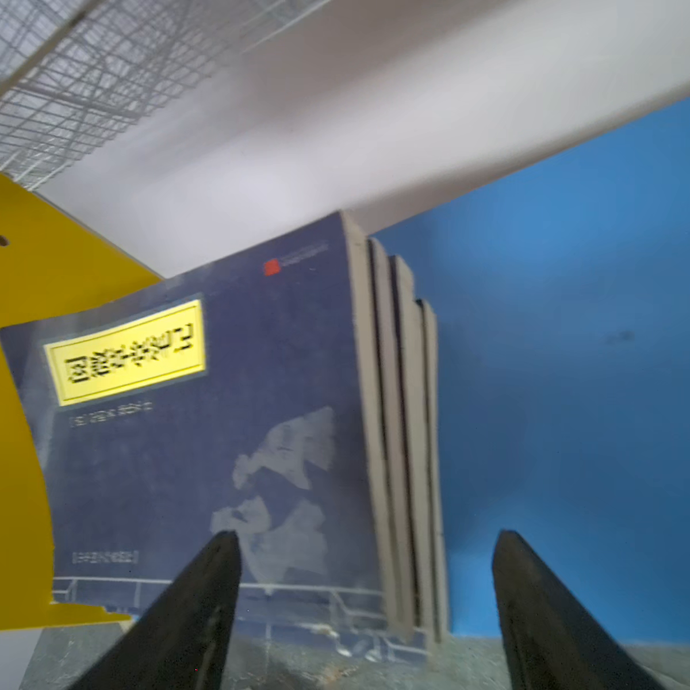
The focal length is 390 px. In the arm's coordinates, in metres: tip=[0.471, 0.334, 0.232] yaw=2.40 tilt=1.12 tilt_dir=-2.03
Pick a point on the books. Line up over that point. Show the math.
Books: pixel (194, 449)
Where the gripper would land: (450, 570)
Error right in the image: about -0.080 m
Error up in the image: about 0.040 m
Image right, in the arm's axes = (cos(yaw), sin(yaw)) = (cos(2.40), sin(2.40)) = (-0.737, 0.675)
Image up, in the arm's axes = (-sin(yaw), cos(yaw)) = (-0.675, -0.737)
Move = error right * image right + error up * image up = -0.080 * (-0.737, 0.675) + 0.040 * (-0.675, -0.737) = (0.032, -0.083) m
Target = tip + move = (0.471, 0.334) + (0.032, -0.083) = (0.503, 0.251) m
Length of the move = sqrt(0.032^2 + (-0.083)^2) = 0.089 m
Lined up before the move (within 0.02 m)? 0.089 >= 0.02, so no
